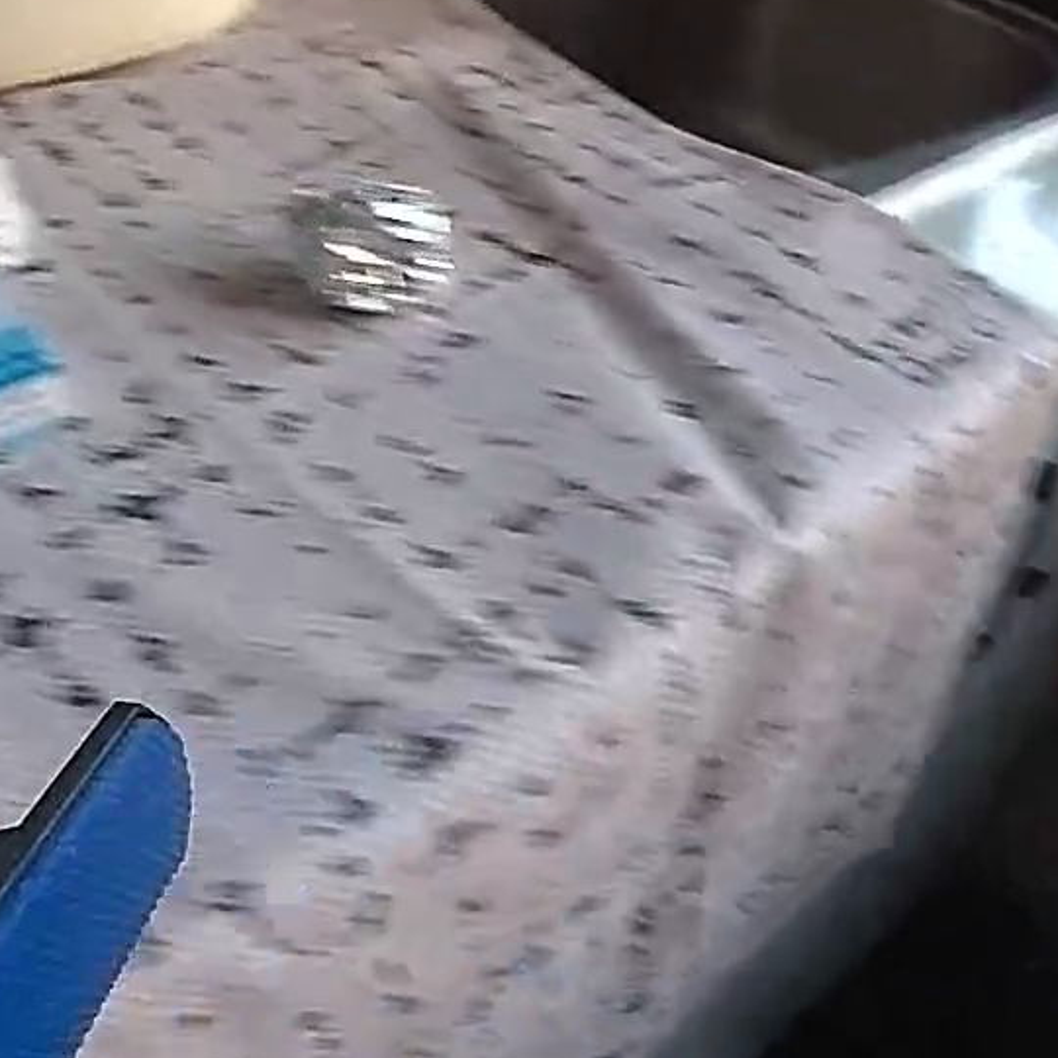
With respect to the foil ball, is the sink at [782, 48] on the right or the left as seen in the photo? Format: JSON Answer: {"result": "right"}
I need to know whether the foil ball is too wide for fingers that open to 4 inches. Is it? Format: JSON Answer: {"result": false}
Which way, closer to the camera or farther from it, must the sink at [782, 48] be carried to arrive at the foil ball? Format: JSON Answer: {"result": "closer"}
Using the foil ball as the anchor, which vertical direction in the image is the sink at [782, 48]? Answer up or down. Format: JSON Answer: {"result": "up"}
